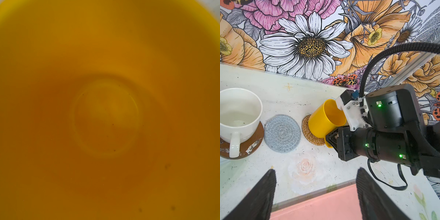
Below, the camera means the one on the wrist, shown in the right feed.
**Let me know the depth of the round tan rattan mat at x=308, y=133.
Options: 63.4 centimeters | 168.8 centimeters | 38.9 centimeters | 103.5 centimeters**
38.9 centimeters

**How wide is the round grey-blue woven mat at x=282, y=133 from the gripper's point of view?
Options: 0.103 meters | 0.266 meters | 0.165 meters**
0.103 meters

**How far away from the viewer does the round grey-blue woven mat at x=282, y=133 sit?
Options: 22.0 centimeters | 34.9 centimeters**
34.9 centimeters

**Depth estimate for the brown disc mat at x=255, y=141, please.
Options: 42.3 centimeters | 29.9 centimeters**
29.9 centimeters

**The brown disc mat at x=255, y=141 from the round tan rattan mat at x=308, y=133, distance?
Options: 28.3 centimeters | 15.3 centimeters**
15.3 centimeters

